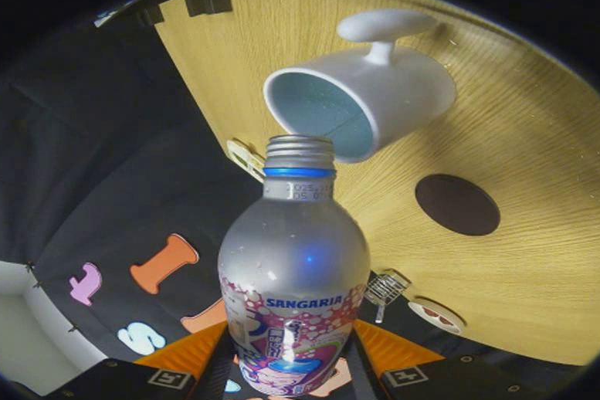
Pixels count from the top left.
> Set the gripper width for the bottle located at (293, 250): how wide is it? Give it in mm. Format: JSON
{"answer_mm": 56}
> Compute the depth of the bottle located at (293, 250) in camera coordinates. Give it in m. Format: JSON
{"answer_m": 0.081}
